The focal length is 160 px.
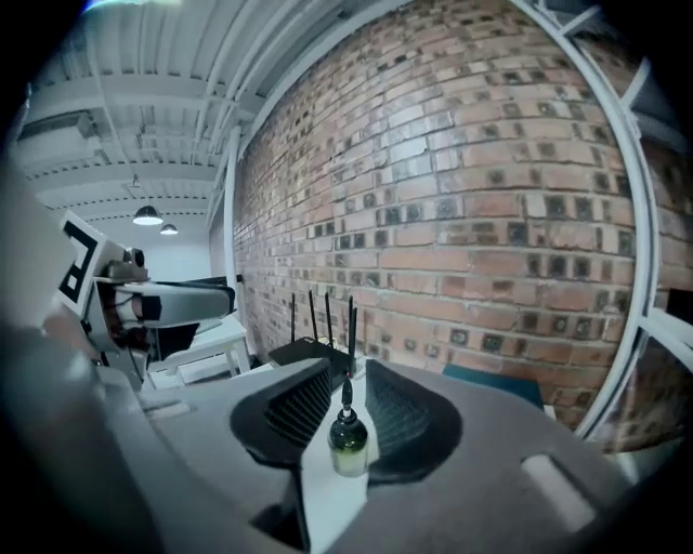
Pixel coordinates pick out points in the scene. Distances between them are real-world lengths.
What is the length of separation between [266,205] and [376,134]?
84.1 centimetres

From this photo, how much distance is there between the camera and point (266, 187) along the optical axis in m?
0.963

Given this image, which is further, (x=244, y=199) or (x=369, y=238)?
(x=244, y=199)

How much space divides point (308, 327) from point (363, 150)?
0.772 metres

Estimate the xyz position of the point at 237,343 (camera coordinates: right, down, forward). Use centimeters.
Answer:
(-54.5, 32.6, 69.3)

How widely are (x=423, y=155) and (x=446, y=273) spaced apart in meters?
0.307

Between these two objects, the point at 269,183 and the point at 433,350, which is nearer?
the point at 433,350

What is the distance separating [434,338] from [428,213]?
31.7cm

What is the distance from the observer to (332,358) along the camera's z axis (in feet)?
1.511

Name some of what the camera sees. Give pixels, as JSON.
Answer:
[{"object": "bottle", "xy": [348, 438]}]

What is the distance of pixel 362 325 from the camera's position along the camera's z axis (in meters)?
0.540

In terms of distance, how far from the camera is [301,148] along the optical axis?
67.3cm

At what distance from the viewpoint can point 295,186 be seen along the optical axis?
0.730 meters

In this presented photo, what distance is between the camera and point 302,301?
0.775m

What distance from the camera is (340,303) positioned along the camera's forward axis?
0.599 m

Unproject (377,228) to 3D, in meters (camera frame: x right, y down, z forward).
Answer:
(0.088, -0.145, 0.464)

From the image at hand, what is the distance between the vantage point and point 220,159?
1.996 metres

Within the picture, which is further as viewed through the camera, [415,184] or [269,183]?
[269,183]
